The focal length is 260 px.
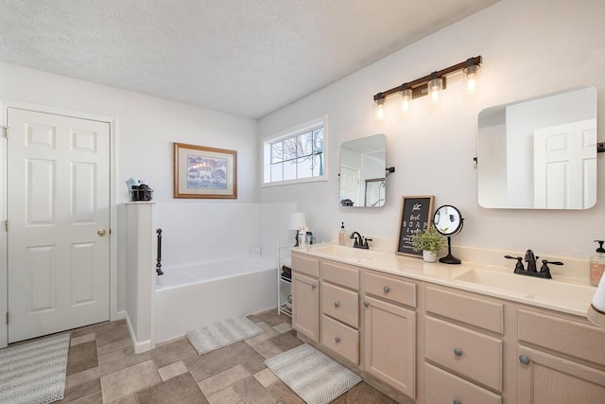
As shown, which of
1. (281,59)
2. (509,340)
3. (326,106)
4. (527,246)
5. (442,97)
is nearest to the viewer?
(509,340)

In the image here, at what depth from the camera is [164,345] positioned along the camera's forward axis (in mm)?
2297

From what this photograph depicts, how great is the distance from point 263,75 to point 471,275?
2.43 metres

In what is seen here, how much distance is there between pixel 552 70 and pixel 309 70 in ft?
5.81

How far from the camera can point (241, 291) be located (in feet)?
9.43

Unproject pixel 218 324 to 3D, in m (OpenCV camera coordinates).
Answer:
(-0.85, 1.25, 2.64)

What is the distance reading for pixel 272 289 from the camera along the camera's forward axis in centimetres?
311

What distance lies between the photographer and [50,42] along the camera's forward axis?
2.04 m

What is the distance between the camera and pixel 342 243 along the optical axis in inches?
100

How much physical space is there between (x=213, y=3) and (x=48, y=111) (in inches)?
83.0

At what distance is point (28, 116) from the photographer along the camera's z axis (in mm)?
2430

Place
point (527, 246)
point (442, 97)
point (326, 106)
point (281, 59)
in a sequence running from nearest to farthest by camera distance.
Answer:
point (527, 246)
point (442, 97)
point (281, 59)
point (326, 106)

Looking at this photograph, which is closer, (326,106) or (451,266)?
(451,266)

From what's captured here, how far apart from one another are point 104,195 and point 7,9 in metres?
1.63

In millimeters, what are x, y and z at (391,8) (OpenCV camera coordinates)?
(589, -1272, 1710)

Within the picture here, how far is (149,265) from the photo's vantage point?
2.27 metres

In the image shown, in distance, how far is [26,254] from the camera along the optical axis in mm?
2418

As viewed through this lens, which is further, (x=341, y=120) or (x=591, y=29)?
(x=341, y=120)

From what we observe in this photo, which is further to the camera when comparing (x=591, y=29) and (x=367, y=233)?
(x=367, y=233)

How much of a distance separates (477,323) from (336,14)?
2025mm

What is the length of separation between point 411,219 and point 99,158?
3.17 m

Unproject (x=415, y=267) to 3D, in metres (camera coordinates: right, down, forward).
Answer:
(0.74, 0.43, 1.70)

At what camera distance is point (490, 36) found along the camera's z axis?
5.53ft
